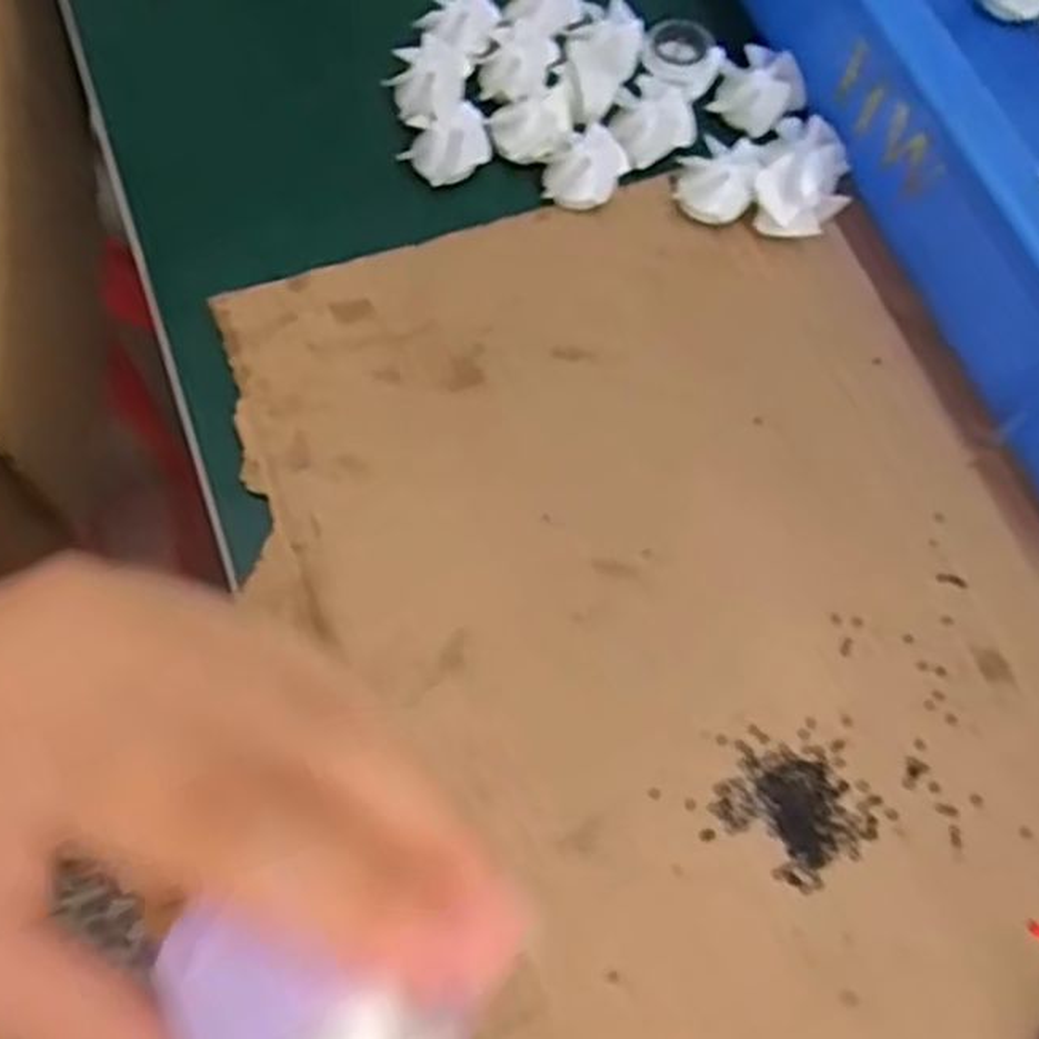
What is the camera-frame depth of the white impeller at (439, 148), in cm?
39.6
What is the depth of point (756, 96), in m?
0.389
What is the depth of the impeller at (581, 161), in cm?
39.7
